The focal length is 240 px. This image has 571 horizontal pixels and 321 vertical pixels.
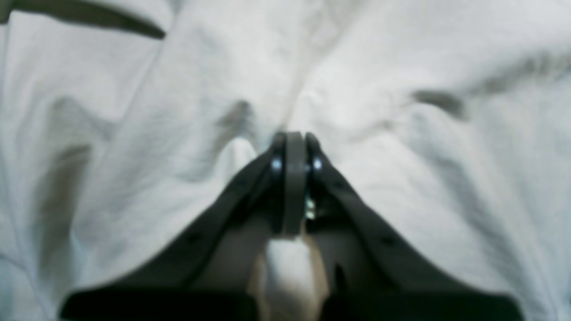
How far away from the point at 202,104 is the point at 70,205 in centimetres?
8.8

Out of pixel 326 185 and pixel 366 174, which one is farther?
pixel 366 174

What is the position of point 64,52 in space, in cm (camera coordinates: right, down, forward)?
(-11.4, -5.6, 12.0)

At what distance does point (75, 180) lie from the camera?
0.402 feet

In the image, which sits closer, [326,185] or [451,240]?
[326,185]

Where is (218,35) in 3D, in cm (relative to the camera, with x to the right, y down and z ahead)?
(-3.4, -6.0, 11.4)

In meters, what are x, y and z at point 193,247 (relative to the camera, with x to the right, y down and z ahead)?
(-0.024, 0.021, 0.060)

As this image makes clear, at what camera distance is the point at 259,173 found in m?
0.093

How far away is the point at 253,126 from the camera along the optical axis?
0.385 feet

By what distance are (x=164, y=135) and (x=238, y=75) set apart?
4.6 centimetres

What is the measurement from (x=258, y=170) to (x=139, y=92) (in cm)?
7.3

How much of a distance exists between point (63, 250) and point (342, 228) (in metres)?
0.145

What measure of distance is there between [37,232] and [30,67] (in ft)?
0.271

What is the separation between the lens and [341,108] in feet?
0.399

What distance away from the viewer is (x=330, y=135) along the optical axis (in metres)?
0.121

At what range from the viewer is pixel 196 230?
0.066 m

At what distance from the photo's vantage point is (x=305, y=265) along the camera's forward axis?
0.381 ft

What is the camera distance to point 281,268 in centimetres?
11.6

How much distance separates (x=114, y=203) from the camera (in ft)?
0.390

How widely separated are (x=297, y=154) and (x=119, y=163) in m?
0.086
